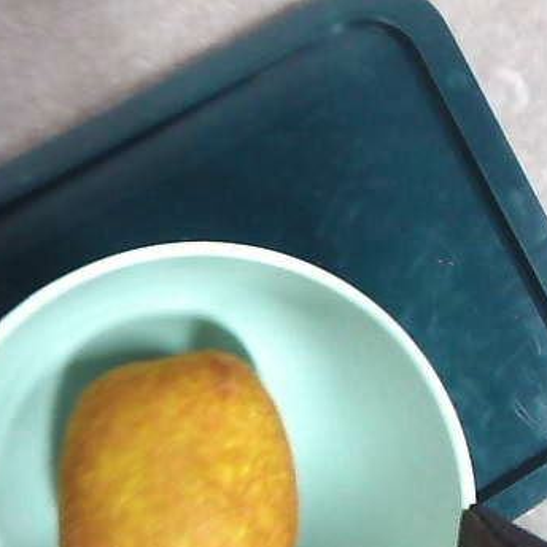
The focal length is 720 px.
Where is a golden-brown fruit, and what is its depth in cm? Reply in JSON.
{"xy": [177, 498], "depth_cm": 15.9}
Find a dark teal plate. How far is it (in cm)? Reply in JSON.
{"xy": [314, 182], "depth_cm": 21.7}
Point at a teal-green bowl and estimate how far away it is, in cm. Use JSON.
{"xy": [358, 433], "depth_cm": 18.7}
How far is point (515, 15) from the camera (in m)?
0.230
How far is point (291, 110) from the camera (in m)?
0.216
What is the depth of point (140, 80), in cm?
21.3
